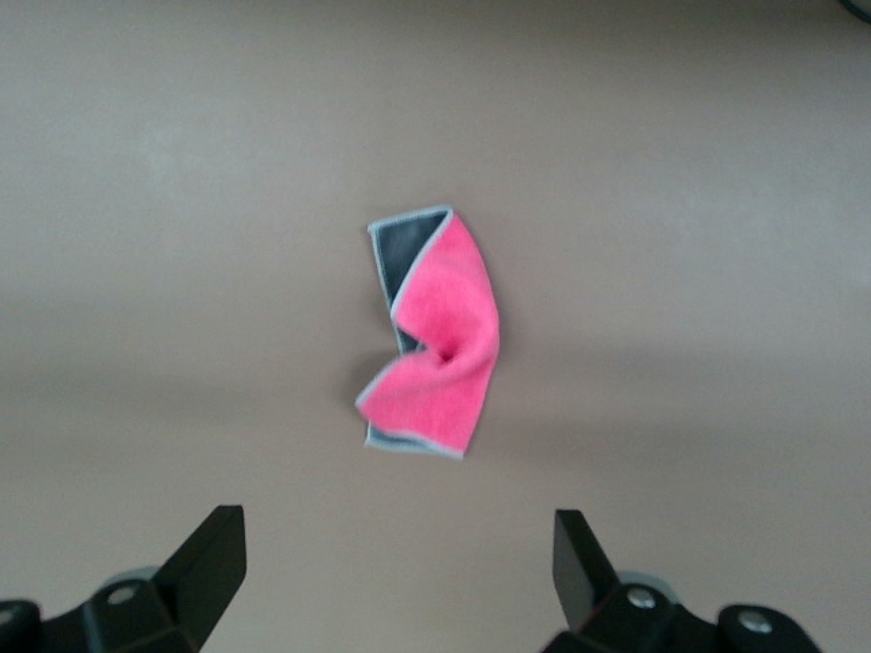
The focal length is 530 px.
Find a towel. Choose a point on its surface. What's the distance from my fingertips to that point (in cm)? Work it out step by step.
Where the fingertips would meet: pixel (404, 520), depth: about 16.4 cm
Towel: pixel (422, 407), depth: about 49.7 cm
Forward = object depth - fingertip depth = 49.7 - 16.4 = 33.3 cm
Right of the fingertips: about -0.5 cm
Down from the fingertips: about 1.4 cm
Straight-line distance = sqrt(forward^2 + right^2 + down^2) = sqrt(33.3^2 + (-0.5)^2 + 1.4^2) = 33.3 cm
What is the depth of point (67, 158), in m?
0.472
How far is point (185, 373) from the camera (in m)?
0.505
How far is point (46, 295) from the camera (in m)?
0.492
